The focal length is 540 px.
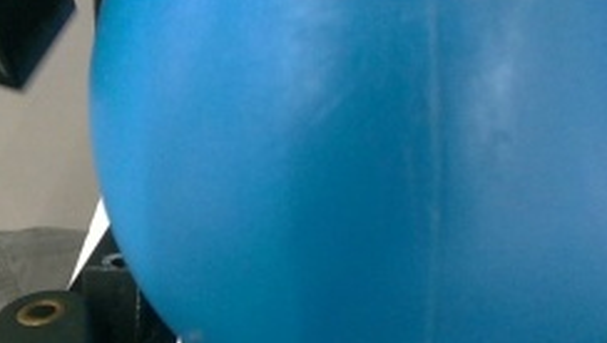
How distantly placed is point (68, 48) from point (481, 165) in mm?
1325

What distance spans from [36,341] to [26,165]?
1.127 metres

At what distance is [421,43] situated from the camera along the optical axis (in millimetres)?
45

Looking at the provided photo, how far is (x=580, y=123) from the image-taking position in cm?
5.1

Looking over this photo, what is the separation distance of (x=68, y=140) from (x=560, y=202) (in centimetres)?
116.2

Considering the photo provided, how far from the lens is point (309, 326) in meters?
0.055

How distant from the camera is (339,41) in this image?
1.79 inches

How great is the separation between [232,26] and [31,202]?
3.648 ft

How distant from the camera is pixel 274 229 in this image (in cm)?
5.1

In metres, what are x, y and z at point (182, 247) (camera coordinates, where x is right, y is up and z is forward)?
(-0.013, -0.008, 0.055)

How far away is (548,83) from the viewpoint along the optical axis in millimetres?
48

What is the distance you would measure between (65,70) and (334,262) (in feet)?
4.168

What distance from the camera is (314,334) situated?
0.182ft

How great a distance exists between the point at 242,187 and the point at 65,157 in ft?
3.711

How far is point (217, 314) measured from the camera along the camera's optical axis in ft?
0.186

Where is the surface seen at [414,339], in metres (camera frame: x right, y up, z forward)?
(0.011, -0.017, 0.055)

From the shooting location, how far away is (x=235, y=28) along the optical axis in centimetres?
4.7

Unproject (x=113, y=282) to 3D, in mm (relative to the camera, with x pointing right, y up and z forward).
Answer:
(-29, -17, 80)
